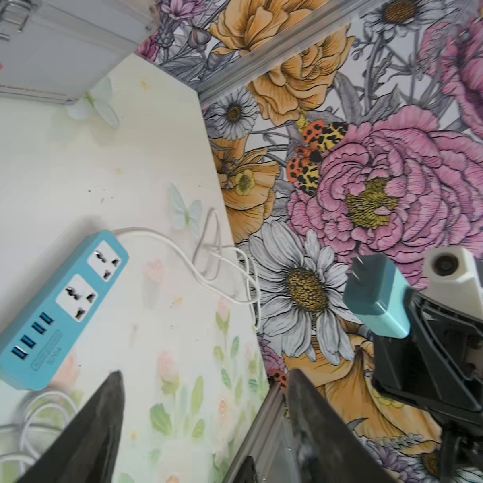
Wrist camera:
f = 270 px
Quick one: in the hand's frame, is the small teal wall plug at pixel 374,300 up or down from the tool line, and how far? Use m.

0.030 down

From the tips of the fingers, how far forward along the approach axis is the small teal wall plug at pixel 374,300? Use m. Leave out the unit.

0.079

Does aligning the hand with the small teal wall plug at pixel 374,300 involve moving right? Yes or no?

yes

